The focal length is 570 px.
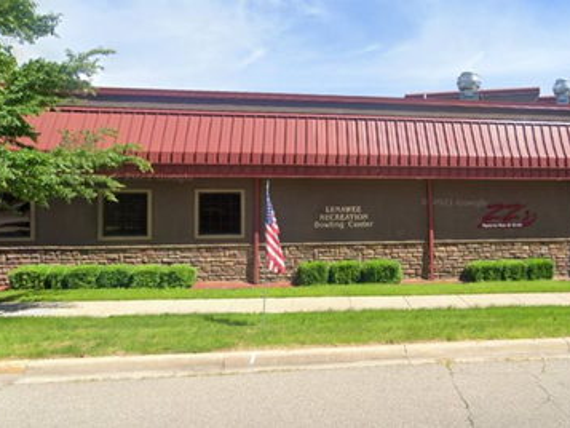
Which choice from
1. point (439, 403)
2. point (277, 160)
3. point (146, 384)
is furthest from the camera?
point (277, 160)

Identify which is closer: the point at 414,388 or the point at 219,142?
the point at 414,388

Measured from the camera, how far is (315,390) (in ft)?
19.6

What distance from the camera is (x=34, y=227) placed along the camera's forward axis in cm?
1399

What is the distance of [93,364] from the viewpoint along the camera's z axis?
703cm

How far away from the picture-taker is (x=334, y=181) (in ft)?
45.9

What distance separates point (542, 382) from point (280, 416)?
2.90 m

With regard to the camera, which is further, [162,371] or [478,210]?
[478,210]

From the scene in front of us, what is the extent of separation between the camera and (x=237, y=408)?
5.55 m

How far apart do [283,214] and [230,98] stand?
121 inches

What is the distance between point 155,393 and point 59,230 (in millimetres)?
8848

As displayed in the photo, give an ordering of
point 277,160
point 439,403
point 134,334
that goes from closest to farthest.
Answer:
point 439,403 < point 134,334 < point 277,160

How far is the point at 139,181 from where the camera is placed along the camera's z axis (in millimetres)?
13940

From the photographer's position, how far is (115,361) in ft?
23.1

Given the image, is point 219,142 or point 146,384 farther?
point 219,142

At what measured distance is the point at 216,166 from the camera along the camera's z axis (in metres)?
13.0

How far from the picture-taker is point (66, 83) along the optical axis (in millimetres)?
9381

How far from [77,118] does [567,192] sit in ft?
39.8

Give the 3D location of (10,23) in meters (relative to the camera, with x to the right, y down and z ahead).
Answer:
(-3.75, -2.65, 8.56)

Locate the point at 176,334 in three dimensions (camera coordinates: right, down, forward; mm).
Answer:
(-1434, 1640, 8072)

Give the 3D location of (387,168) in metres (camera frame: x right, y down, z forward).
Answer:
(2.43, -1.07, 13.24)

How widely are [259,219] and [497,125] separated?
253 inches

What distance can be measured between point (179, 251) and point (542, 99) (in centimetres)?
1571
